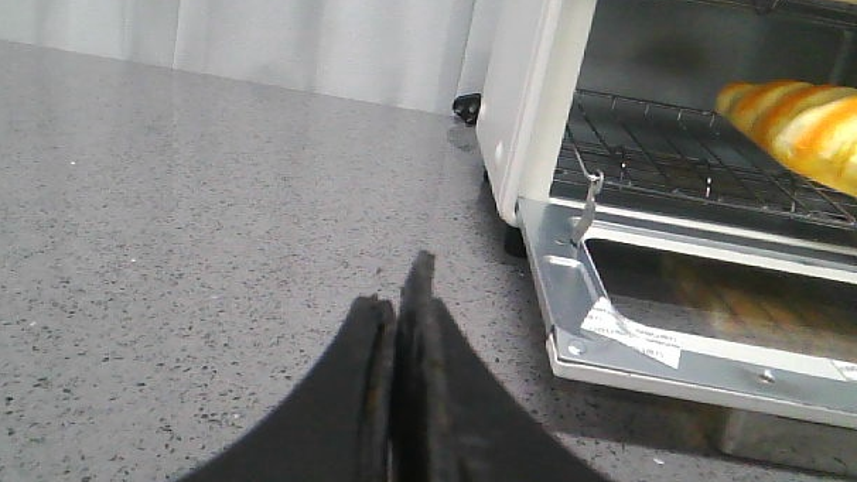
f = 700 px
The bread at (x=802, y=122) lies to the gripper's right.
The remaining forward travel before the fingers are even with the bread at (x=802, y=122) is 28.7cm.
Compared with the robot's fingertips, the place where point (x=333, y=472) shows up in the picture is lower.
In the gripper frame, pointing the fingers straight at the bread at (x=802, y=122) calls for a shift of 22.9cm to the right and 3.0cm down.
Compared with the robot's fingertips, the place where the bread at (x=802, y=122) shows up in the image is higher.
